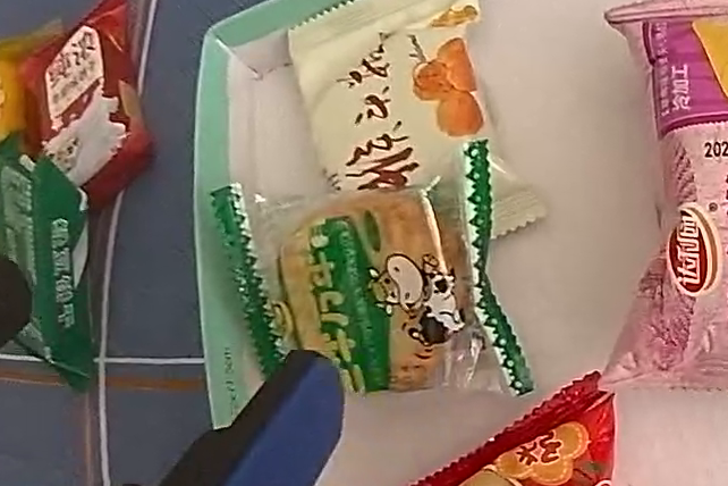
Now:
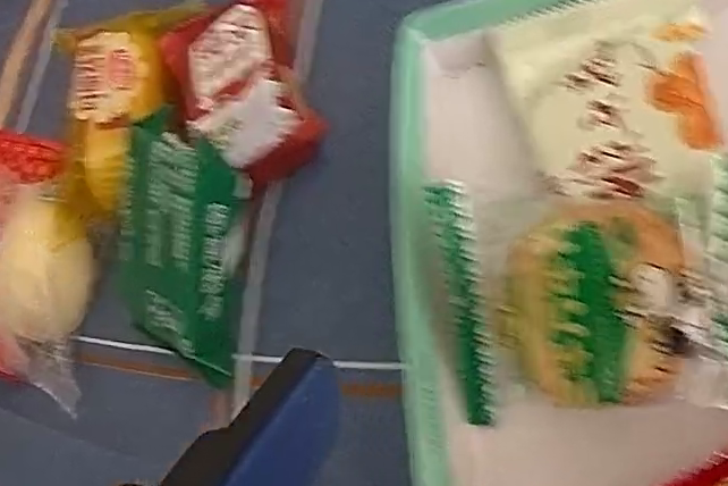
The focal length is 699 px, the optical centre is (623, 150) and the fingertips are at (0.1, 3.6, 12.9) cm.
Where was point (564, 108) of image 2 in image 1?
[342, 104]
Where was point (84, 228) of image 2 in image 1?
out of view
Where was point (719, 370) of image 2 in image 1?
[481, 356]
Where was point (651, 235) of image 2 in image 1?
[401, 225]
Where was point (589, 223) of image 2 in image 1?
[343, 216]
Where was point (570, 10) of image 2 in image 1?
[355, 6]
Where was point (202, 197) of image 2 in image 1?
[44, 214]
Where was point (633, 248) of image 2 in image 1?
[384, 239]
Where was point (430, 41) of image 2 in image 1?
[230, 48]
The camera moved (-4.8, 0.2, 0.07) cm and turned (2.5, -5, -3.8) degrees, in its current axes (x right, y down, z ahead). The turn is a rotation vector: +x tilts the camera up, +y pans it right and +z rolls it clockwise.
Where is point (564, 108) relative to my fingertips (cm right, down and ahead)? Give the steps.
Same point in image 1: (342, 104)
Lens distortion: too large to triangulate
Estimated depth ≈ 20.1 cm
Right of the camera = (x - centre x) · depth / focal length = (564 - 623) · 20.1 / 699 = -1.7 cm
Down from the camera = (y - centre y) · depth / focal length = (108 - 150) · 20.1 / 699 = -1.2 cm
From the fingertips = (right, down, depth) - fingertips = (-1.7, -1.2, 20.1) - (0.1, 3.6, 12.9) = (-1.8, -4.8, 7.2) cm
Would the fingertips close on that exact spot? no
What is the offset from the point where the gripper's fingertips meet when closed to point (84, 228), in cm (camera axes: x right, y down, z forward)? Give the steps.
Same point in image 1: out of view, so can't triangulate
Estimated depth ≈ 21.2 cm
Right of the camera ≈ -21.1 cm
Down from the camera ≈ 3.1 cm
From the fingertips = (right, down, depth) - fingertips = (-21.1, 3.1, 21.2) - (0.1, 3.6, 12.9) = (-21.2, -0.5, 8.3) cm
Would the fingertips close on that exact spot? no
